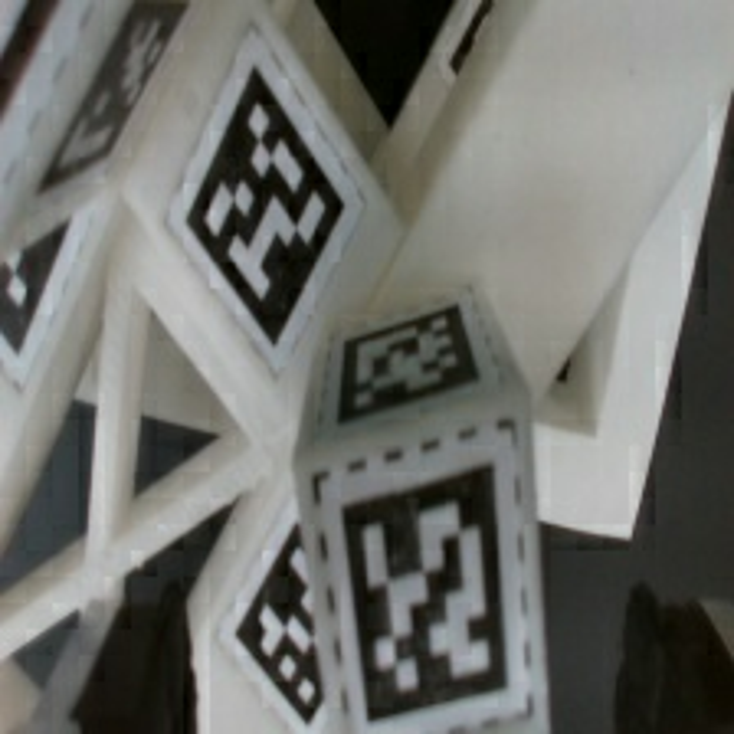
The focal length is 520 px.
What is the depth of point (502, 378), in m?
0.069
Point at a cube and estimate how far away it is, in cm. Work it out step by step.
Position in the image: (417, 496)
Endpoints: (302, 519), (531, 506)
Size in pixels = √((531 - 302)² + (519 - 506)²) = 229 px
Real size ≈ 3.0 cm
Depth = focal length × real size / size in pixels = 520 × 3.0 / 229 = 6.8 cm
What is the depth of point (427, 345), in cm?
8.1
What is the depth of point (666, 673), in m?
0.073
